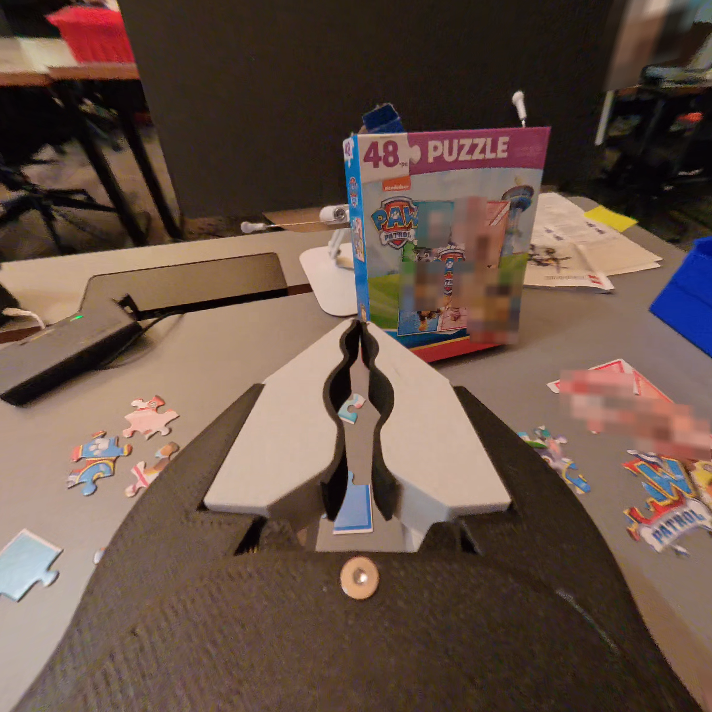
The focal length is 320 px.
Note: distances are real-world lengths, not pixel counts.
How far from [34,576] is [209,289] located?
0.331 meters

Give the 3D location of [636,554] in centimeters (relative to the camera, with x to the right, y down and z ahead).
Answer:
(22.4, 15.8, 24.5)

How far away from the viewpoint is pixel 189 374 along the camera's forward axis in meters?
0.350

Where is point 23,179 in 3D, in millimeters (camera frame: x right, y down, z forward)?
(-1559, -827, 1564)

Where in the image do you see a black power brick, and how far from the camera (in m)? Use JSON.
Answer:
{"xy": [62, 350], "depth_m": 0.333}

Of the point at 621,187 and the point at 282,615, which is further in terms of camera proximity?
the point at 621,187

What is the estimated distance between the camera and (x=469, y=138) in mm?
264

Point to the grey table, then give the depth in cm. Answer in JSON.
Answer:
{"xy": [215, 375], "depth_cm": 35.1}

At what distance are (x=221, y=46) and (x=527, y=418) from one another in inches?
16.39

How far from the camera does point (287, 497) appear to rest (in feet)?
0.216

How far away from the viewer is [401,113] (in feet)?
0.970

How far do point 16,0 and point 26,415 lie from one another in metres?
2.357

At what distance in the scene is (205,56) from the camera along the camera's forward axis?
249mm

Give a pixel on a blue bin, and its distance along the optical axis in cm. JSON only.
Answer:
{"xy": [710, 300], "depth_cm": 37.3}

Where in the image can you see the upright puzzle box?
(450, 234)

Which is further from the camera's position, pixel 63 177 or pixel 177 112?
pixel 63 177

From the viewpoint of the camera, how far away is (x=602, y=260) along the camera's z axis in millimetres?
530

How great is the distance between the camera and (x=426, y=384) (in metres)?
0.097

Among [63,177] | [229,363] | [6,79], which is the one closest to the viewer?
[229,363]

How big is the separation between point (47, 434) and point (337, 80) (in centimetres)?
40.5

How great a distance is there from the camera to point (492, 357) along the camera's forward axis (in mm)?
381
